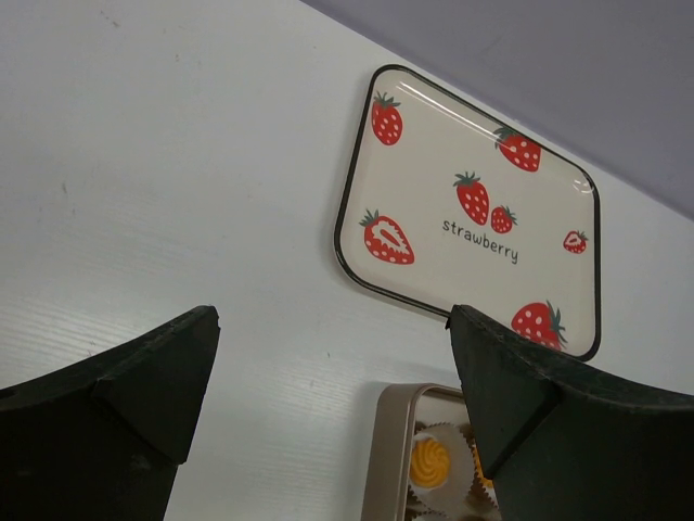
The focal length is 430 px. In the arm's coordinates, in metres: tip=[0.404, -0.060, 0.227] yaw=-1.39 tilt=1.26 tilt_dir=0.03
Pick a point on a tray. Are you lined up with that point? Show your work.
Tray: pixel (463, 212)
Where the gripper would land if it went straight down: (229, 369)
Gap right in the picture ≈ 0.239 m
Gap up in the picture ≈ 0.178 m
Picture right, in the arm's axes = (cos(yaw), sin(yaw)) = (cos(-1.39), sin(-1.39)) = (0.180, -0.984)
Picture up, in the arm's axes = (-sin(yaw), cos(yaw)) = (0.984, 0.180)
Move = gap right × picture right + gap up × picture up = 0.239 × (0.180, -0.984) + 0.178 × (0.984, 0.180) = (0.218, -0.203) m
Target = tip + move = (0.404, -0.060) + (0.218, -0.203) = (0.622, -0.263) m
Length of the move = √(0.218² + (-0.203)²) = 0.298 m
Lined up (within 0.02 m)? 0.298 ≥ 0.02, so no
